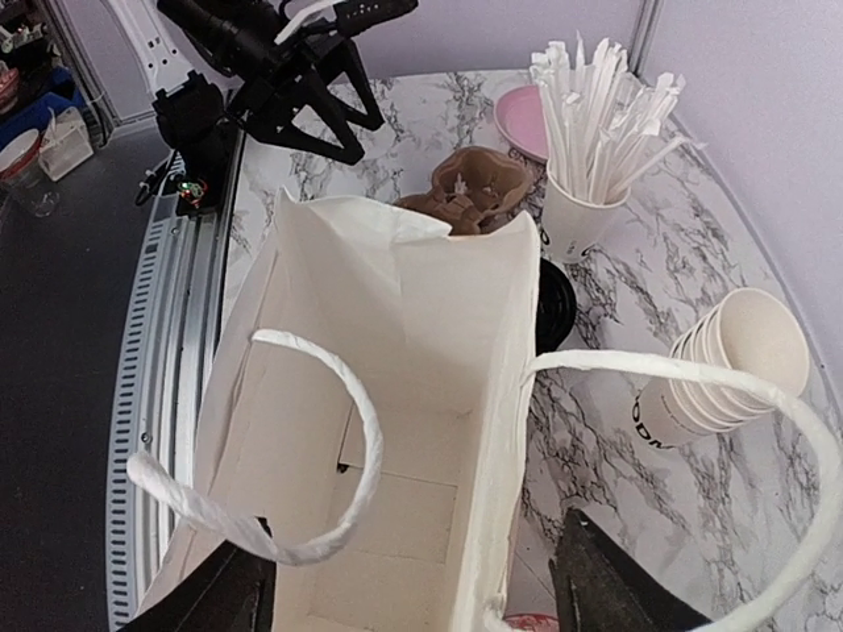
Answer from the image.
With respect to the gripper tips, the lateral displacement of the bag at [435, 400] is 2.1 centimeters right.
In the pointing direction, the distance still to close between the jaws and the bag at [435, 400] is 24.6 centimeters.
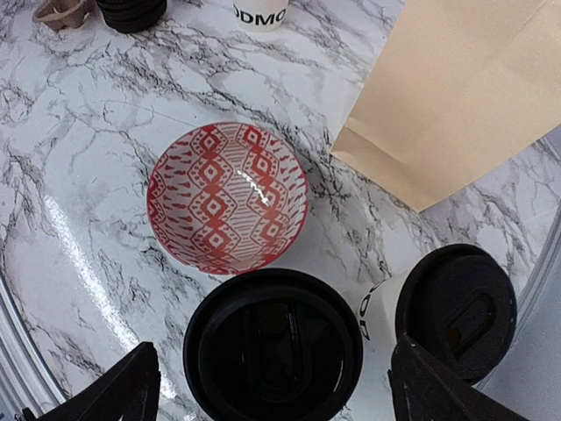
With respect to the gripper tips, the lateral displacement of the cup at [256, 15] is 2.0 centimeters left.
In the pointing direction, the distance still to close between the jaws and the pink plate at [229, 186] is 18.0 centimeters.
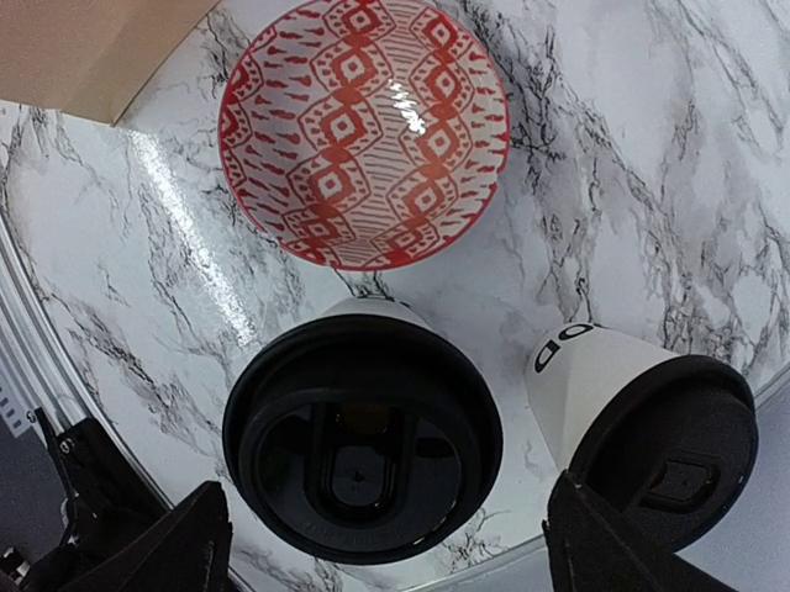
With respect to the gripper tips, the lateral displacement of the takeout coffee cup at [651, 424] is 8.6 centimeters right.
In the pointing direction, the distance still to close between the jaws and the takeout coffee cup at [651, 424] is 2.4 centimeters.
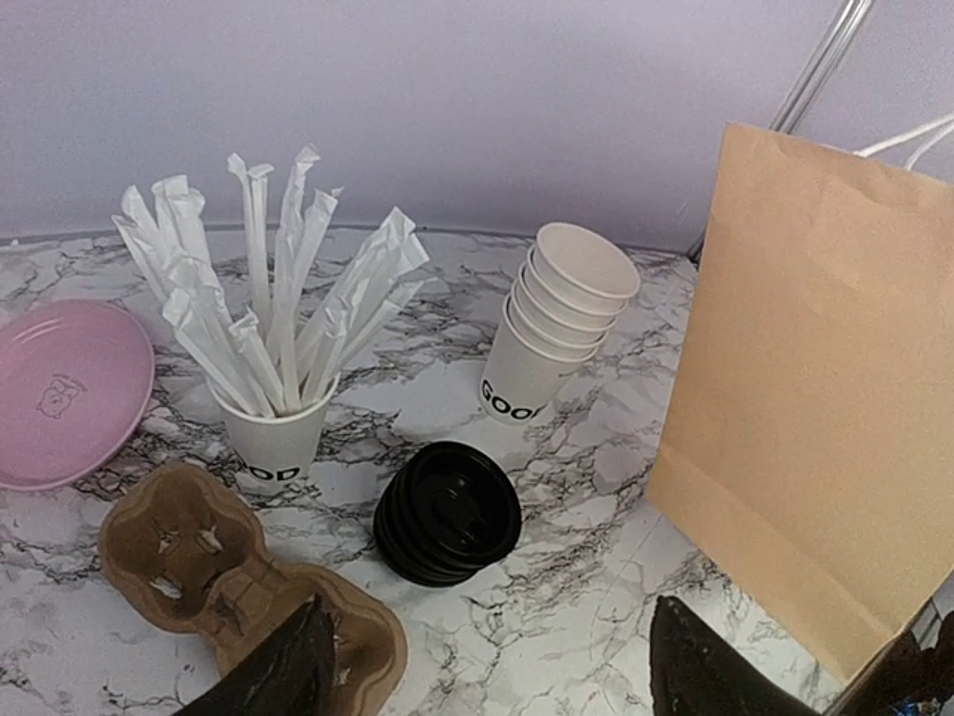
With respect to the gripper tips, the lateral displacement of the cup at [276, 448] is 13.9 centimeters left.
In the pointing direction, the distance still to close between the jaws and the cup at [276, 448] is 19.4 centimeters.
